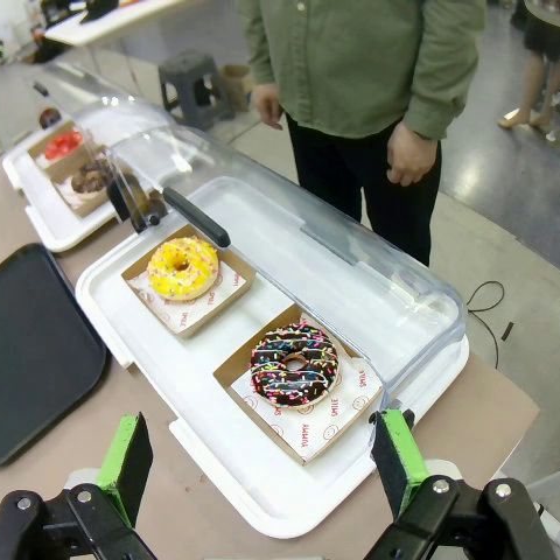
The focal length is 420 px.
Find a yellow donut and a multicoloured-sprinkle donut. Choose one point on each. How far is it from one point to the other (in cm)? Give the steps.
Yellow donut: at (183, 267), depth ≈ 53.3 cm
Multicoloured-sprinkle donut: at (302, 344), depth ≈ 43.1 cm
Gap across the image ≈ 17.2 cm
Depth gap = 53.3 - 43.1 = 10.2 cm
Straight-line distance = √(gap across the image² + depth gap²) = √(17.2² + 10.2²) = 20.0 cm
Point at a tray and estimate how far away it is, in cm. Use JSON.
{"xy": [22, 350], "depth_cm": 52.0}
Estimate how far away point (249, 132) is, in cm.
230.9
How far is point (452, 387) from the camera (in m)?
0.422
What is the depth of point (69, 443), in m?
0.434
